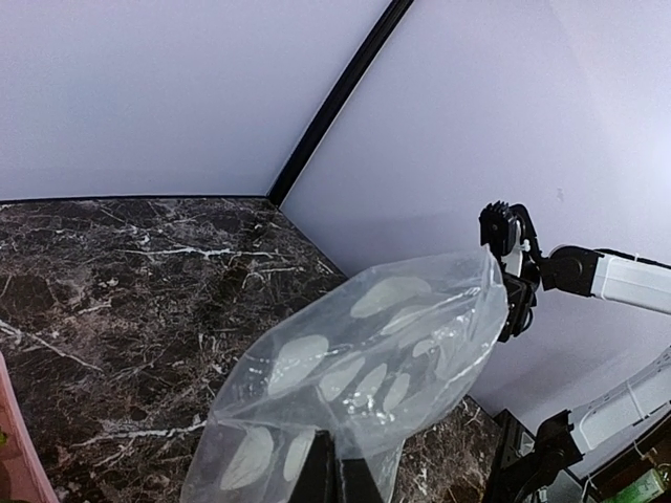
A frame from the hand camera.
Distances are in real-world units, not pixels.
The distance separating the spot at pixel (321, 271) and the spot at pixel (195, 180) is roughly 30.0 centimetres.
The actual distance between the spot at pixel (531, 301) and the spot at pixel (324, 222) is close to 55.5 centimetres.
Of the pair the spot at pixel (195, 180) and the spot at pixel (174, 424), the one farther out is the spot at pixel (195, 180).
